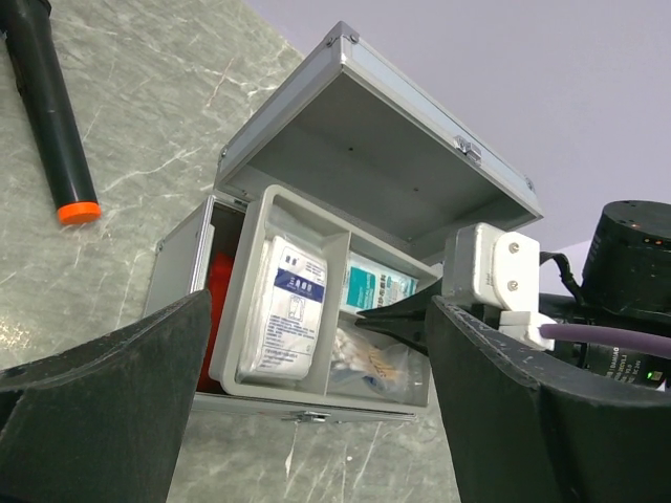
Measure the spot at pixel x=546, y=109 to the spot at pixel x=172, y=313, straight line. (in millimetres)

Around 758 millimetres

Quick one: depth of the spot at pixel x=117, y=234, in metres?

Around 0.391 metres

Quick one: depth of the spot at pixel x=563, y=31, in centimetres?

Around 58.9 centimetres

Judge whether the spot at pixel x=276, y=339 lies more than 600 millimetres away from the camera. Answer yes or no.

No

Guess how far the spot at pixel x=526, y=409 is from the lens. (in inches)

Around 2.8 inches

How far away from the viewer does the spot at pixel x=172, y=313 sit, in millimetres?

Around 119 millimetres

